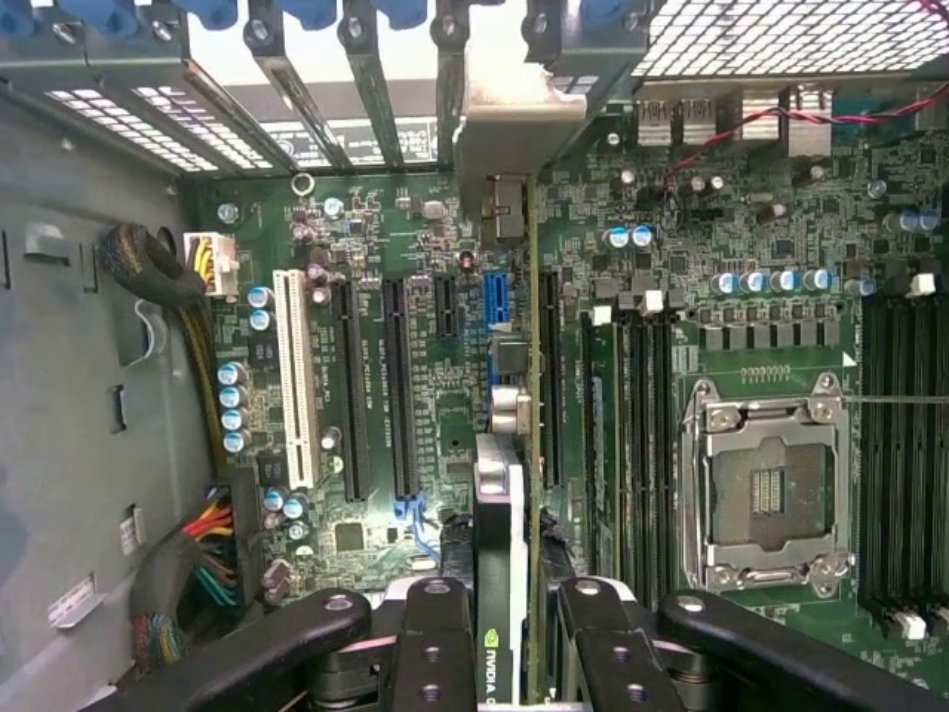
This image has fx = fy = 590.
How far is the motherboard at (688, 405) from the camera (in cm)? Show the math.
True size ≈ 30.5 cm
Endpoints: (223, 405), (939, 405)
Apparent size = 939 − 223 = 716 px
Distance from the camera = focal length × true size / apparent size = 590 × 30.5 / 716 = 25.1 cm
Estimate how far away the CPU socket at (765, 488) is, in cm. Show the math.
True size ≈ 8.3 cm
Endpoints: (765, 399), (765, 585)
Apparent size = 585 − 399 = 186 px
Distance from the camera = focal length × true size / apparent size = 590 × 8.3 / 186 = 26.3 cm
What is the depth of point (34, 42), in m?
0.122
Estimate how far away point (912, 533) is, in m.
0.258
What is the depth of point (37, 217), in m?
0.147
